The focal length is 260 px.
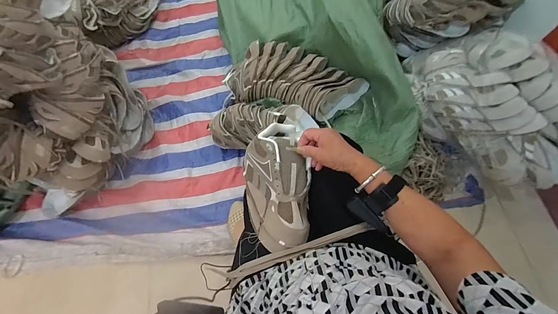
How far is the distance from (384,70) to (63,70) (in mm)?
950

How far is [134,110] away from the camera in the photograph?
0.946 metres

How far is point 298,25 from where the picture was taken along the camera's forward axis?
1006mm

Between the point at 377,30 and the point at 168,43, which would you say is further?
the point at 168,43

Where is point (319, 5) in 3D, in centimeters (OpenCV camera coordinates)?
(14.0, -52.3, 89.6)

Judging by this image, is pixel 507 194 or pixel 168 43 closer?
pixel 507 194

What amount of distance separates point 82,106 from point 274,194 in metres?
0.642

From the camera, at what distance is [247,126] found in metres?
0.898

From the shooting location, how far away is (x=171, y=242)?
2.878 feet

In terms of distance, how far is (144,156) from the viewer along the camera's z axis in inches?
39.79

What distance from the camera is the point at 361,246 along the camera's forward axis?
1.517 feet

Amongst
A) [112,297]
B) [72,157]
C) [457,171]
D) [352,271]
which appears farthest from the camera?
[457,171]

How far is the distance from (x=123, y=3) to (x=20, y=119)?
26.77 inches

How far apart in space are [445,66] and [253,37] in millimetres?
686

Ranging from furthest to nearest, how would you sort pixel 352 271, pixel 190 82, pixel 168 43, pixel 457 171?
1. pixel 168 43
2. pixel 190 82
3. pixel 457 171
4. pixel 352 271

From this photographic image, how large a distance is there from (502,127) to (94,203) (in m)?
1.341

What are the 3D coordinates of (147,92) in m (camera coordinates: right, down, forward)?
(-0.559, -0.272, 1.099)

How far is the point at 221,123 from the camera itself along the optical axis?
0.920 metres

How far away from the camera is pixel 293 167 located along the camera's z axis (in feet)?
1.666

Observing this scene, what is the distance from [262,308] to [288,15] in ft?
3.230

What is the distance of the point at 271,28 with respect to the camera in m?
0.999

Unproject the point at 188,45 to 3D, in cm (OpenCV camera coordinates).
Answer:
(-43.7, -53.7, 124.4)

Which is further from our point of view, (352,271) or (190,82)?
(190,82)
